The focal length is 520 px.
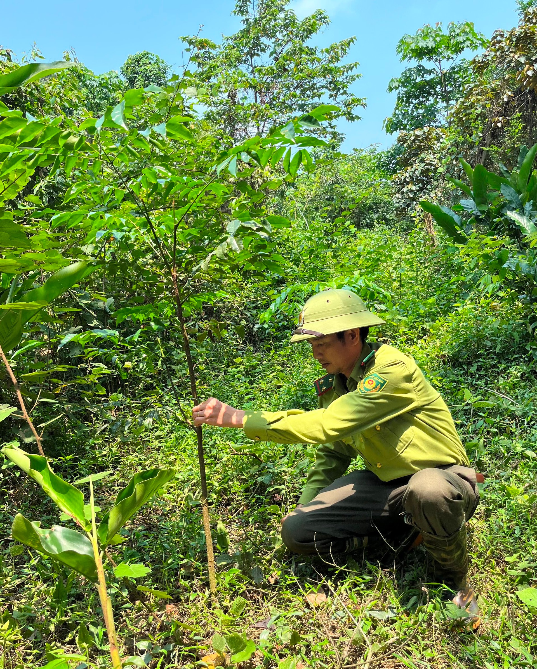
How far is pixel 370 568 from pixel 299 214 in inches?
228

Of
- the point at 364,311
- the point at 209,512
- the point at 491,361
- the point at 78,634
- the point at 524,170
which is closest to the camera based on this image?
the point at 78,634

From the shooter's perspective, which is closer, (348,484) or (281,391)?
(348,484)

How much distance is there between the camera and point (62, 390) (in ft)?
10.8

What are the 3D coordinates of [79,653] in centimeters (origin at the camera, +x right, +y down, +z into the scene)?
(-65, 110, 178)

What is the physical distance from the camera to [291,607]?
6.43ft

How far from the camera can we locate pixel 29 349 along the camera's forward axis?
9.88ft

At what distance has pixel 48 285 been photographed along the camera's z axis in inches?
59.1

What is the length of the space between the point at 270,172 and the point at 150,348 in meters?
3.12

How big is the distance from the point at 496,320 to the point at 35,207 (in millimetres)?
3190

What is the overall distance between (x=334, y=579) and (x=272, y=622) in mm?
432

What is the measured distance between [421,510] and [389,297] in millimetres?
2049

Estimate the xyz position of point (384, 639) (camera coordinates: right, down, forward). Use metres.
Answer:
(0.39, 1.02, 1.74)

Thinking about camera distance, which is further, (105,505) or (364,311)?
(105,505)

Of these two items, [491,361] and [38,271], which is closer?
[38,271]

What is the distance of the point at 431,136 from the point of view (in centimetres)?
873

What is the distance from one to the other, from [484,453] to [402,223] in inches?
317

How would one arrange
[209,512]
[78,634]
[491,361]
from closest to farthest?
1. [78,634]
2. [209,512]
3. [491,361]

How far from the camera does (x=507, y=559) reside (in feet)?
6.61

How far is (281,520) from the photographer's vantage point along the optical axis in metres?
2.38

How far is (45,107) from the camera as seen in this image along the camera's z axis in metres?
3.93

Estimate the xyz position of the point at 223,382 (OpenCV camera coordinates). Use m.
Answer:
(-0.35, 0.36, 3.94)

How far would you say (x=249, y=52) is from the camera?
11.4 m
